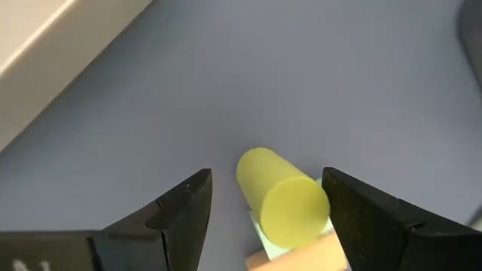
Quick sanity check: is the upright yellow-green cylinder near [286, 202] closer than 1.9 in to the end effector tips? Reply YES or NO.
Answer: YES
